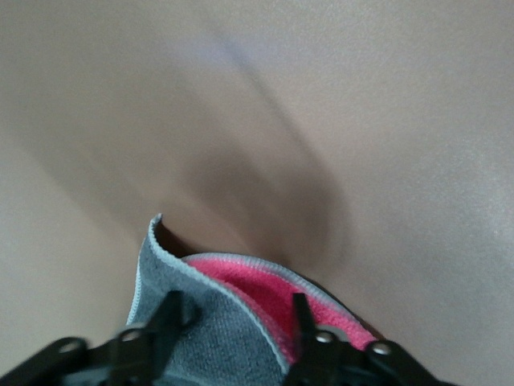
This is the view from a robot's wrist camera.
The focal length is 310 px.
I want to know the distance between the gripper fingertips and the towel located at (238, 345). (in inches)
0.9 inches
